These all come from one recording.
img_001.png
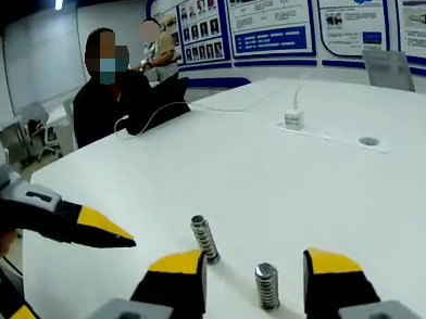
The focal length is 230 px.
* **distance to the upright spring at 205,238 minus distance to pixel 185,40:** -10.6 feet.
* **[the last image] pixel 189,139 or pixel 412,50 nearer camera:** Pixel 189,139.
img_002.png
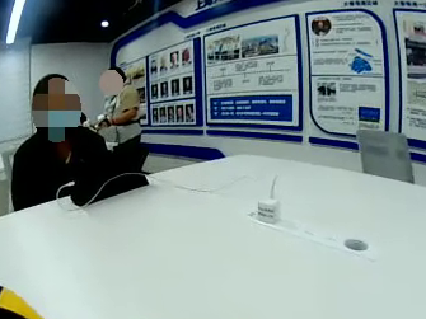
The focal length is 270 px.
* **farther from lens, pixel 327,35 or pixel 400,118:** Pixel 327,35.
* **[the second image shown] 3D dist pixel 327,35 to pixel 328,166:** 3.7 feet.
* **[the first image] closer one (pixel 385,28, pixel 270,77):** Pixel 385,28.
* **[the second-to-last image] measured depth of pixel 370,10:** 4.2 feet.
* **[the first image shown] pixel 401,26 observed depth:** 3.8 feet.
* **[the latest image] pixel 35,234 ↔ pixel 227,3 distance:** 9.5 feet.
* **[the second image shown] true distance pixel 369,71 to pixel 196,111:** 6.6 feet.
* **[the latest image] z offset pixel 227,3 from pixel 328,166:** 1.4 feet.
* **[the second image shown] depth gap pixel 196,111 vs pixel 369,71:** 4.7 feet.
